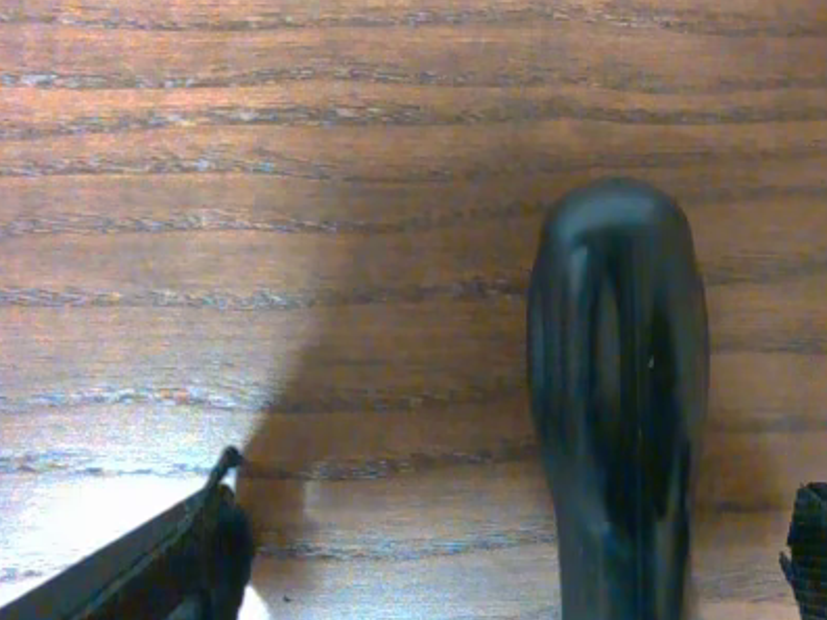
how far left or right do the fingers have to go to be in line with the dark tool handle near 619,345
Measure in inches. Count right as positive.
+0.5

